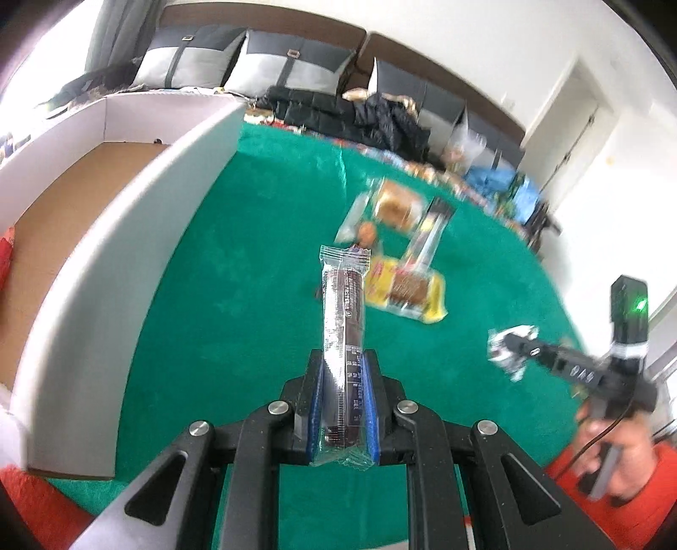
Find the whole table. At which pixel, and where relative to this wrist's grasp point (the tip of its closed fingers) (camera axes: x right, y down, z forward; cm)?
(237, 305), offset (-9.1, -2.1, 8.5)

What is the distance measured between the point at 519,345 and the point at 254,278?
276 millimetres

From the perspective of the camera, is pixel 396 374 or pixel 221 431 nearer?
pixel 221 431

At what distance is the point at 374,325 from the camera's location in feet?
0.85

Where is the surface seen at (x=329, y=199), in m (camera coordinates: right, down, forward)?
(-0.019, -0.140, 0.384)

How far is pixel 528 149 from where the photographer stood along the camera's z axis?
1545 millimetres

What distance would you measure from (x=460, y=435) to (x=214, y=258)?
248mm

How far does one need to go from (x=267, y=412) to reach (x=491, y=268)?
0.52 meters

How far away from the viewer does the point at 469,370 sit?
0.27 m

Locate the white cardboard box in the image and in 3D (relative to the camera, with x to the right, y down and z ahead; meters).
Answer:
(127, 237), at (-0.130, -0.032, 0.116)

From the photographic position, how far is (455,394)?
0.790 ft

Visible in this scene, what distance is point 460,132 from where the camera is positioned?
117.7cm

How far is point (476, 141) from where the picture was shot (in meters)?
1.16

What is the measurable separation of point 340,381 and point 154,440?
0.14 m

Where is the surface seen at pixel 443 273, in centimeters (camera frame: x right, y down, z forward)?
(15.4, -2.5, 37.4)

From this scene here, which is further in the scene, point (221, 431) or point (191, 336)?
point (191, 336)

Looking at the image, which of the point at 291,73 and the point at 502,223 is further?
the point at 291,73

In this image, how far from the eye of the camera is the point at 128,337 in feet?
0.46

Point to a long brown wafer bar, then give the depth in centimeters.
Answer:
[344, 339], 11.8 centimeters

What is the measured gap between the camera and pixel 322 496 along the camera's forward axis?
5.57 inches
